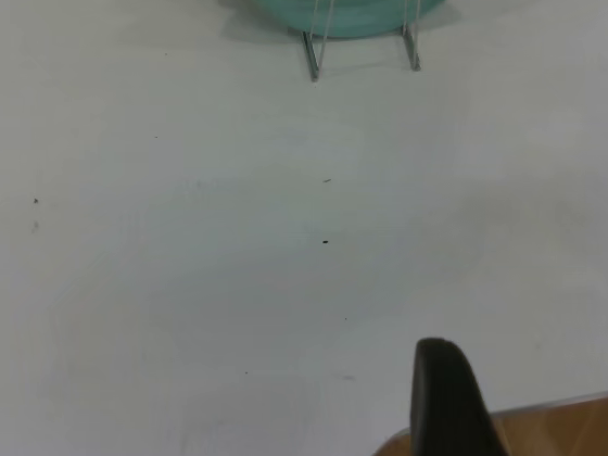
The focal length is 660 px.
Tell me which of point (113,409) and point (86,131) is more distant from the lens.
Point (86,131)
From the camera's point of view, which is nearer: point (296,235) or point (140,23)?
Point (296,235)
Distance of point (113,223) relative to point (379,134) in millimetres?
211 millimeters
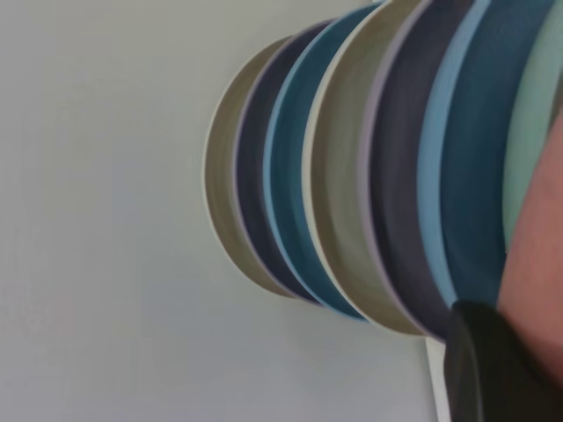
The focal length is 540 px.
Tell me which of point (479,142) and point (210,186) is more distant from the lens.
Point (210,186)
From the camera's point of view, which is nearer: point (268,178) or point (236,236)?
Point (268,178)
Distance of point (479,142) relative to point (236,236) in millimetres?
182 millimeters
